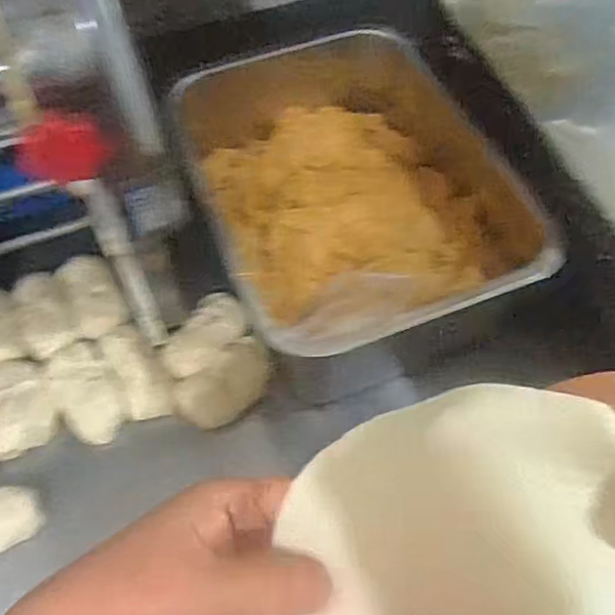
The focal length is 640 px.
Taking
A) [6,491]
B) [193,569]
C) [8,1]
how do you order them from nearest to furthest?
1. [193,569]
2. [8,1]
3. [6,491]

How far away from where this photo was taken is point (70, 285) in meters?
0.641

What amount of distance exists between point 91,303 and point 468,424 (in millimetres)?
521

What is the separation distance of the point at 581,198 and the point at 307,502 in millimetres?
361

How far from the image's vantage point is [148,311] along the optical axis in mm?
591

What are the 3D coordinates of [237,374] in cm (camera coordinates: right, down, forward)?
(-6.5, 6.2, 59.2)

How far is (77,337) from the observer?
0.628m

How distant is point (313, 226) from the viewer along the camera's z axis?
1.938 feet

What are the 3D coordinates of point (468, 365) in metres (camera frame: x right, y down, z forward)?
(0.142, 0.051, 0.563)

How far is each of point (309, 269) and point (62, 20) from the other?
11.33 inches

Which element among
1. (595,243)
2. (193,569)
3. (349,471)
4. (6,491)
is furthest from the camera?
(6,491)

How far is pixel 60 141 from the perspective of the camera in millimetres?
361

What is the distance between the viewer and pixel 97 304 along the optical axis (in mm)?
642

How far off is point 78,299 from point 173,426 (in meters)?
0.165

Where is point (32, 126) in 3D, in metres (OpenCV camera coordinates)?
(-0.154, -0.101, 0.357)

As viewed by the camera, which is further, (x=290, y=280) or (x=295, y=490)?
(x=290, y=280)

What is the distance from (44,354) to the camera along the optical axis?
617 millimetres

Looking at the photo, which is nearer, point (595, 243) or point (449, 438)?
point (449, 438)

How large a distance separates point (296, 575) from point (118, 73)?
30.9cm

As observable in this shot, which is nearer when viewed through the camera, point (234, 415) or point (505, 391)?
point (505, 391)

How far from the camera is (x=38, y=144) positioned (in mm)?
359

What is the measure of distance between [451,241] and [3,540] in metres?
0.459

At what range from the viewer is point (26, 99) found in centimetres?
35.3
